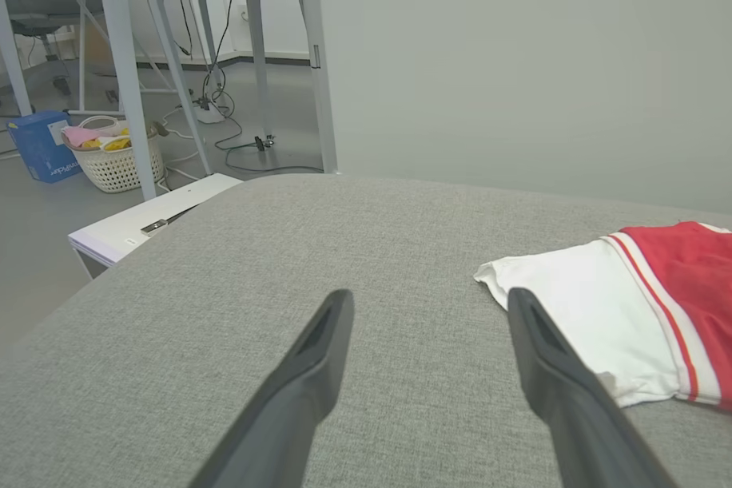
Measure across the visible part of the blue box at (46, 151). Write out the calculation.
Real size: about 20.8 cm
Opposite edges: (36, 113), (54, 181)
Apparent size = sqrt((54 - 36)^2 + (181 - 113)^2) = 70 px
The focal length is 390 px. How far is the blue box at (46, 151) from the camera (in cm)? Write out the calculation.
Depth = focal length * real size / apparent size = 390 * 20.8 / 70 = 115.9 cm
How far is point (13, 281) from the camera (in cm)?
85.4
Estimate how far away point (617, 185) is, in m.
0.61
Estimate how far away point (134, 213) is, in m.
0.74
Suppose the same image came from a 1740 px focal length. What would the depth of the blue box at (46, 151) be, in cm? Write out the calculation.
Depth = focal length * real size / apparent size = 1740 * 20.8 / 70 = 517.0 cm
